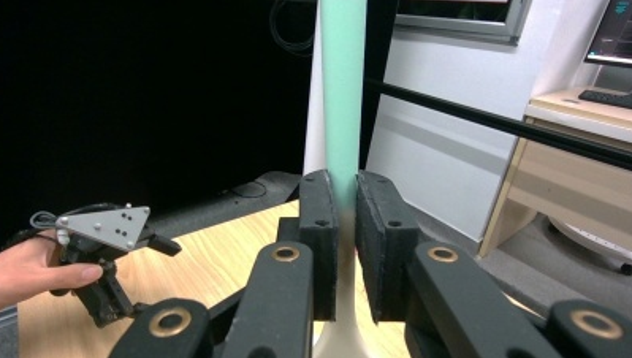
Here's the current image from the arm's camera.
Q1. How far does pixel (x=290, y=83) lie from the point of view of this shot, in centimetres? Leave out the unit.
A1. 165.2

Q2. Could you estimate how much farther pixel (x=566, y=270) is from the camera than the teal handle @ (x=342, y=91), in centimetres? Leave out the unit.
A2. 145.9

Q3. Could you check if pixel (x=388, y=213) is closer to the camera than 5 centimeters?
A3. no

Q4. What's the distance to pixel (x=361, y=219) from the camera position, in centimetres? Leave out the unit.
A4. 9.4

